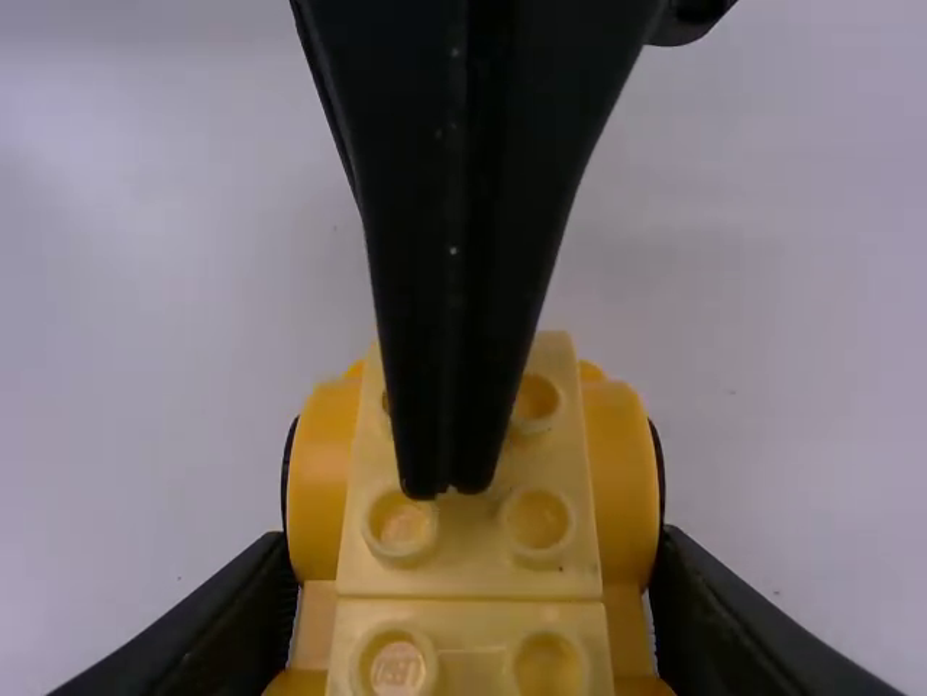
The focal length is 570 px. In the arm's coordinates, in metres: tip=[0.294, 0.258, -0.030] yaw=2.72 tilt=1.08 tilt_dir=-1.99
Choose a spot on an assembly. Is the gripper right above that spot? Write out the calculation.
Assembly: at (465, 632)
Going straight down, the gripper lands at: (469, 563)
Error right in the image ≈ -0.001 m
Error up in the image ≈ -0.016 m
Image right, in the arm's axes = (cos(yaw), sin(yaw)) = (cos(2.72), sin(2.72)) = (-0.912, 0.409)
Image up, in the arm's axes = (-sin(yaw), cos(yaw)) = (-0.409, -0.912)
Move = error right × image right + error up × image up = -0.001 × (-0.912, 0.409) + (-0.016) × (-0.409, -0.912) = (0.007, 0.014) m
Goal = tip + move = (0.294, 0.258) + (0.007, 0.014) = (0.301, 0.272) m
Length of the move = √(0.007² + 0.014²) = 0.016 m
Lined up (within 0.02 m)? 0.016 < 0.02, so yes
